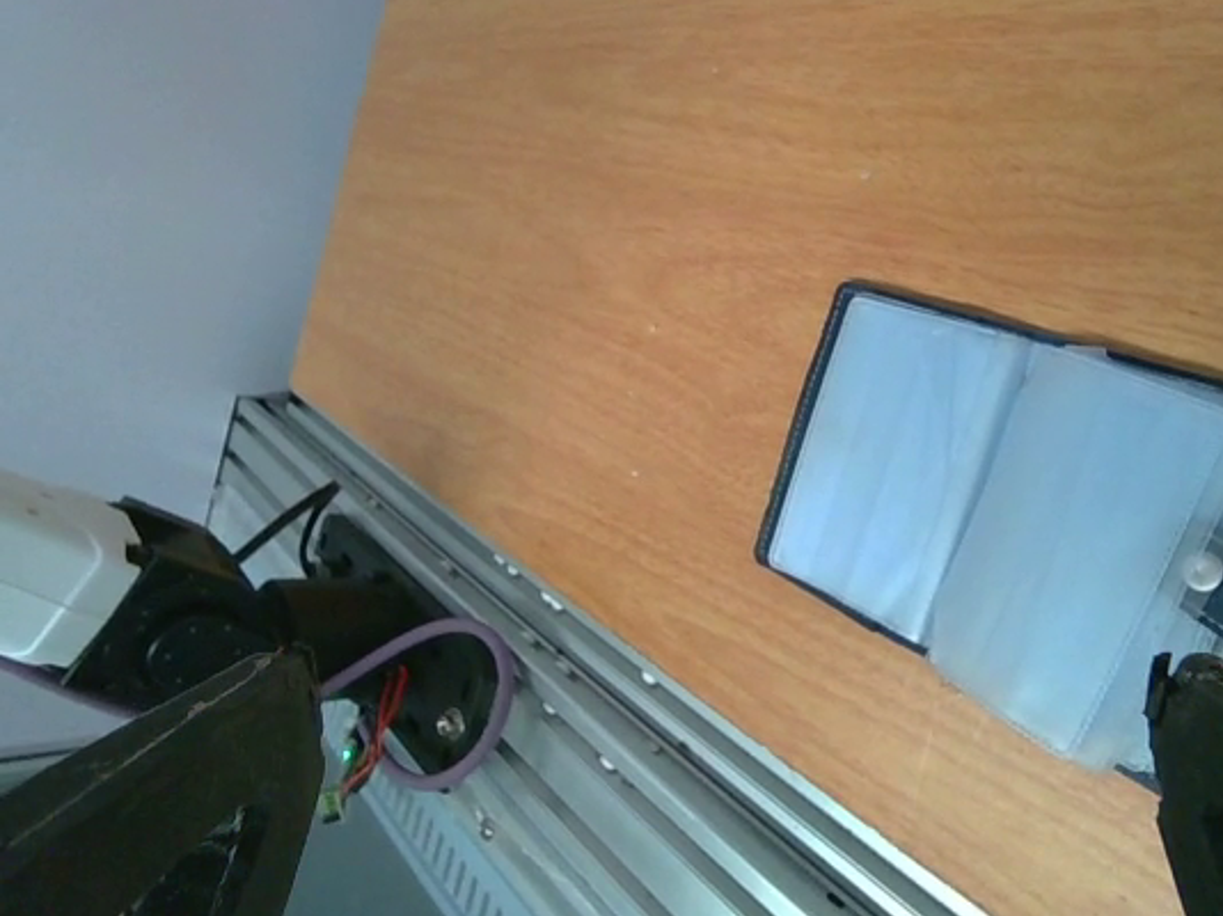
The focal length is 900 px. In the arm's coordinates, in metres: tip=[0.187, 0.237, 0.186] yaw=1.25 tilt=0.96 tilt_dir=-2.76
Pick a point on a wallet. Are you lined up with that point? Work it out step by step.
Wallet: pixel (1045, 509)
Spot straight below the gripper: (1220, 636)
Offset right in the picture ≈ -0.034 m
Offset up in the picture ≈ 0.032 m
Picture right, in the arm's axes = (cos(yaw), sin(yaw)) = (cos(1.25), sin(1.25)) = (0.315, 0.949)
Picture up, in the arm's axes = (-sin(yaw), cos(yaw)) = (-0.949, 0.315)
Move = offset right × picture right + offset up × picture up = -0.034 × (0.315, 0.949) + 0.032 × (-0.949, 0.315) = (-0.041, -0.022) m
Goal = tip + move = (0.187, 0.237) + (-0.041, -0.022) = (0.146, 0.215) m
Distance to move = √((-0.041)² + (-0.022)²) = 0.047 m
Lined up (within 0.02 m)? 0.047 ≥ 0.02, so no
